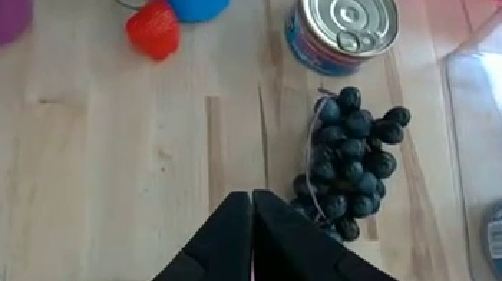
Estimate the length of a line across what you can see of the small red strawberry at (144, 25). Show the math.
Physical size ≈ 3.9 cm
Opposite edges: (125, 32), (176, 14)
Apparent size = sqrt((176 - 125)^2 + (32 - 14)^2) = 54 px
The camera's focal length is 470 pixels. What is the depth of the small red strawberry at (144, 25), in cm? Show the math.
Distance from the camera = focal length * physical size / apparent size = 470 * 3.9 / 54 = 33.9 cm
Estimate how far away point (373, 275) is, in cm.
6.7
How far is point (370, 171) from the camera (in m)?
0.335
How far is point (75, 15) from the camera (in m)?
0.358
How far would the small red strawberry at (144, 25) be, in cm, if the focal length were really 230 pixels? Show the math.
Distance from the camera = focal length * physical size / apparent size = 230 * 3.9 / 54 = 16.6 cm
